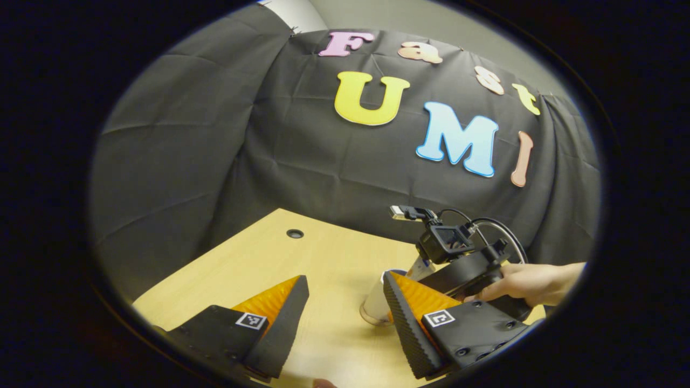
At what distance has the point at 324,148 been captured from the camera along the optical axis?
88.4cm

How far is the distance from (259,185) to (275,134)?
0.41 meters

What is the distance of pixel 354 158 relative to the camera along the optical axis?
85.0cm

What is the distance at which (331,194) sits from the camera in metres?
0.94

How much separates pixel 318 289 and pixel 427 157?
781 mm

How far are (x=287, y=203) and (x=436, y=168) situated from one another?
88.5cm

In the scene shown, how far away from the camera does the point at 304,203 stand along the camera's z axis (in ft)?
3.30

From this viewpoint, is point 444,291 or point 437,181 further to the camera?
point 437,181

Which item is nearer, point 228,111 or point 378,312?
point 378,312

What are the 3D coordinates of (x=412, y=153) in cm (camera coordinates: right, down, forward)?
(32.4, -25.3, 76.5)

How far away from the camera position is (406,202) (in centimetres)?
83.2

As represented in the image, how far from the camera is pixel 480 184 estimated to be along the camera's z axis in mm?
693

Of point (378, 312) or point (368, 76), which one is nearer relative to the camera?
point (378, 312)

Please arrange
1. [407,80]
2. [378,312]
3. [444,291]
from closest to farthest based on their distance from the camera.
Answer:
1. [444,291]
2. [378,312]
3. [407,80]

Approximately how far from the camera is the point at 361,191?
0.88 metres

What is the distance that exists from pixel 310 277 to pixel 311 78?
1150 mm

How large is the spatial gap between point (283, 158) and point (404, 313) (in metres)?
1.05

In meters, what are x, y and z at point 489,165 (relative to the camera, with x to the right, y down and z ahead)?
(0.755, -0.204, 0.658)

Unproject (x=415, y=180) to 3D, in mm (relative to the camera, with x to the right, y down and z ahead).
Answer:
(344, -109, 794)

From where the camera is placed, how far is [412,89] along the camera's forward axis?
680 mm

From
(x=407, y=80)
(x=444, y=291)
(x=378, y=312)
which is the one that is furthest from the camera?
(x=407, y=80)

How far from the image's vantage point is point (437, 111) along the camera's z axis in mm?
679

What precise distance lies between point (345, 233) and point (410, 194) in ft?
1.26
